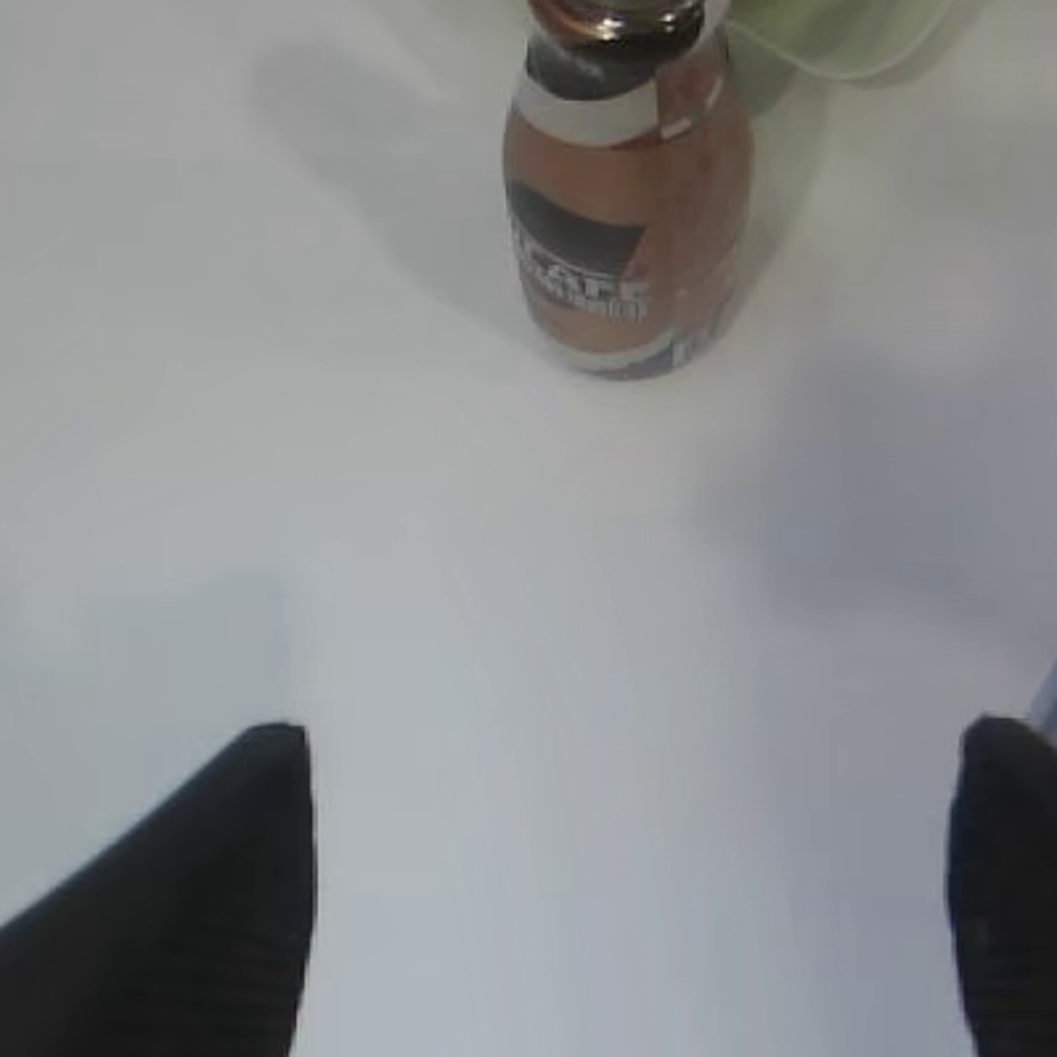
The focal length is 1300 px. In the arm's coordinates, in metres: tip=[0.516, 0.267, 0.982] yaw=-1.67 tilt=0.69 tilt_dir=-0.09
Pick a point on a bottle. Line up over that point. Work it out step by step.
Bottle: at (626, 123)
Spot straight below the gripper: (621, 867)
Offset right in the picture ≈ -0.001 m
Offset up in the picture ≈ 0.135 m
Picture right, in the arm's axes = (cos(yaw), sin(yaw)) = (cos(-1.67), sin(-1.67)) = (-0.099, -0.995)
Picture up, in the arm's axes = (-sin(yaw), cos(yaw)) = (0.995, -0.099)
Move = offset right * picture right + offset up * picture up = -0.001 * (-0.099, -0.995) + 0.135 * (0.995, -0.099) = (0.134, -0.012) m
Target = tip + move = (0.516, 0.267) + (0.134, -0.012) = (0.650, 0.255) m
Length of the move = sqrt(0.134^2 + (-0.012)^2) = 0.135 m
Lined up already (within 0.02 m)? 0.135 >= 0.02, so no
